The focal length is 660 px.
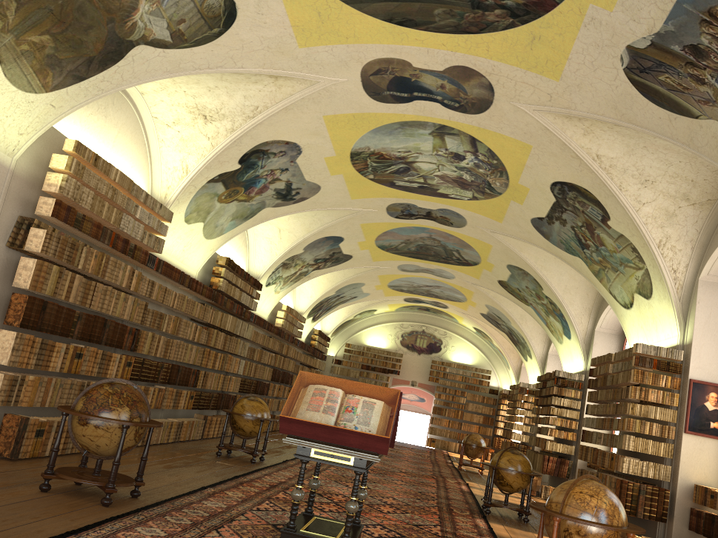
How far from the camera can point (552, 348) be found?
27.6 meters

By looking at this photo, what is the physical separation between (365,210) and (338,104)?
6.87 metres

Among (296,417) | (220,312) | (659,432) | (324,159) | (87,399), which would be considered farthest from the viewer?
(220,312)

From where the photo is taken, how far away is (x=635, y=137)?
36.2 ft

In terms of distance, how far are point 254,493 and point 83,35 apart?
23.5ft

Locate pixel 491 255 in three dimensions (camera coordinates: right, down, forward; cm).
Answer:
(434, -44, 2148)

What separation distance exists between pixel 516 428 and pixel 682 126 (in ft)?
65.7

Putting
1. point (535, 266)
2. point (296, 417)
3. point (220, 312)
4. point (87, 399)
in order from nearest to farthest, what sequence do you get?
point (296, 417) → point (87, 399) → point (220, 312) → point (535, 266)

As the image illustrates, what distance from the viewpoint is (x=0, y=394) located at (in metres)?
9.36

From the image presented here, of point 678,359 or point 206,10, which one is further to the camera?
point 678,359

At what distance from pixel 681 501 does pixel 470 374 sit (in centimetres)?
2550

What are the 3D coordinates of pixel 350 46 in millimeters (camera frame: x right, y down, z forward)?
(-146, -3686, 10909)

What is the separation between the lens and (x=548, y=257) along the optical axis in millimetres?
19209

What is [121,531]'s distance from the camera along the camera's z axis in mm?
6571

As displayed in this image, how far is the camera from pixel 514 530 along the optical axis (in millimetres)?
11933

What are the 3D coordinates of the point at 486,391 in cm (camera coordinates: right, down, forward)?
(712, 683, 3657)

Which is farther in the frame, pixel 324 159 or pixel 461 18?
pixel 324 159

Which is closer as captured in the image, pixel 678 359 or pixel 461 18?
pixel 461 18

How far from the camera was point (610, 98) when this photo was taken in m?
9.96

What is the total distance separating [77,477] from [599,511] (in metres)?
5.97

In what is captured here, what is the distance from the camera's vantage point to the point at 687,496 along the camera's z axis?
38.4 ft

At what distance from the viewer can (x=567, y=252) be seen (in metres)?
16.7

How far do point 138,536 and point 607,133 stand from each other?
31.1 ft
